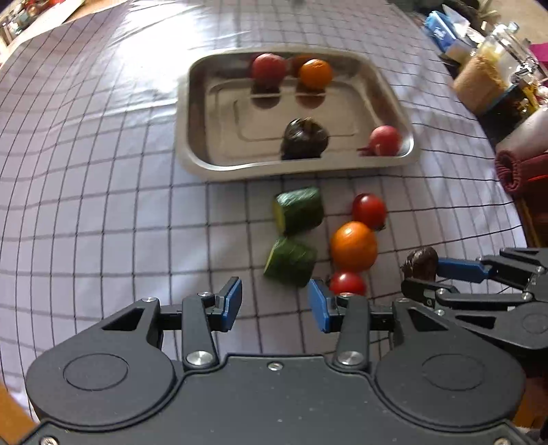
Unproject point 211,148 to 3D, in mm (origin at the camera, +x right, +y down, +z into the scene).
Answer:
(-67, -76, 244)

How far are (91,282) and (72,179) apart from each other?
122 mm

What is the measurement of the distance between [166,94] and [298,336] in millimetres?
305

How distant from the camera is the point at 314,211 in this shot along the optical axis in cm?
20.3

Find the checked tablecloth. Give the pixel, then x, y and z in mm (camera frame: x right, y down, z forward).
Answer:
[85, 205], at (-198, -19, 210)

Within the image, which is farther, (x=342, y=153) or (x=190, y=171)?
(x=342, y=153)

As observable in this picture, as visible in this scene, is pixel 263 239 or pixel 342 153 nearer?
pixel 263 239

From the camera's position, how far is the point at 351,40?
357mm

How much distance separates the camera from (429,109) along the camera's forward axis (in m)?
0.315

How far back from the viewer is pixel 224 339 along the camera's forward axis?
0.630 feet

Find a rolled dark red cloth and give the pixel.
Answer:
[514, 168]

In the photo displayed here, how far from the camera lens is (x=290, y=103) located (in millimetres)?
279

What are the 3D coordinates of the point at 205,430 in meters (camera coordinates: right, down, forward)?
(-0.014, 0.041, 0.037)

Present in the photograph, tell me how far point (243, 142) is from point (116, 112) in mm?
174

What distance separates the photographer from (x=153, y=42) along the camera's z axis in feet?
0.990

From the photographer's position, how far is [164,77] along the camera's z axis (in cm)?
27.5

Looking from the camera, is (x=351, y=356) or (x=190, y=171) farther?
(x=190, y=171)

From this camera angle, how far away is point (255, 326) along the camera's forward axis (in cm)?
19.9

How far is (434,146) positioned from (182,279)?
34.6 centimetres
